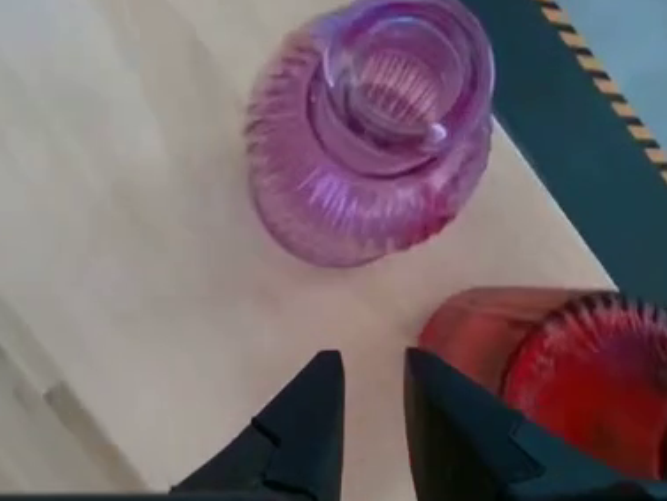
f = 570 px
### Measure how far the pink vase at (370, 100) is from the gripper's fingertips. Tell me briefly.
Estimated at 50 millimetres.

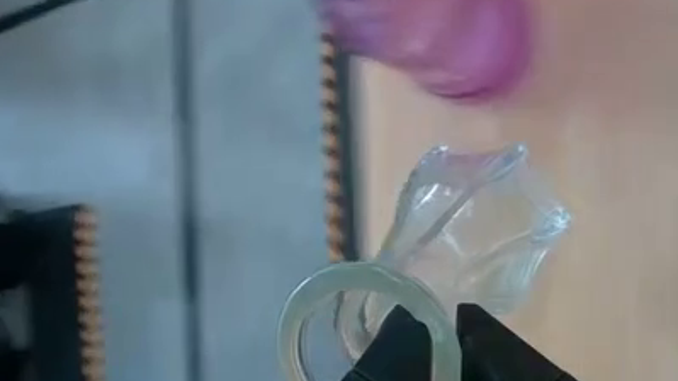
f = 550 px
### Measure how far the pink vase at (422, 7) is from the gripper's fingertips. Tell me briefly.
Estimated at 124 millimetres.

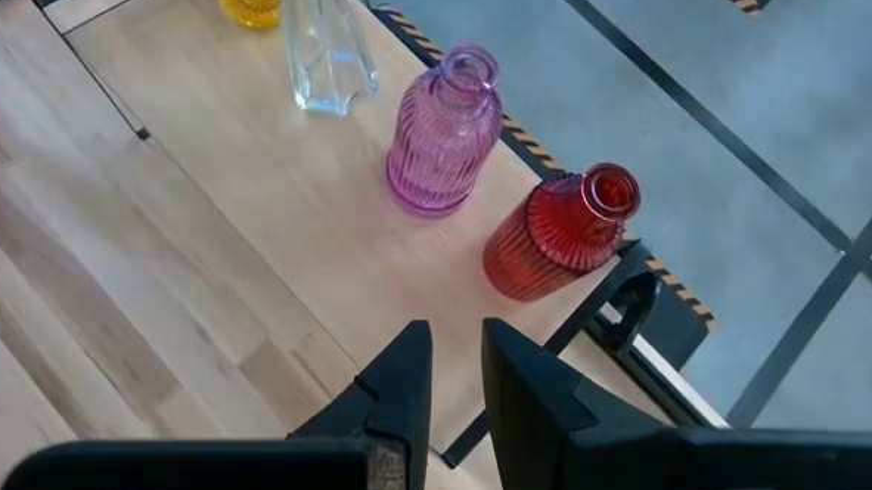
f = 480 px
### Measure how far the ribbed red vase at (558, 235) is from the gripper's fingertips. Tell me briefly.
Estimated at 160 millimetres.

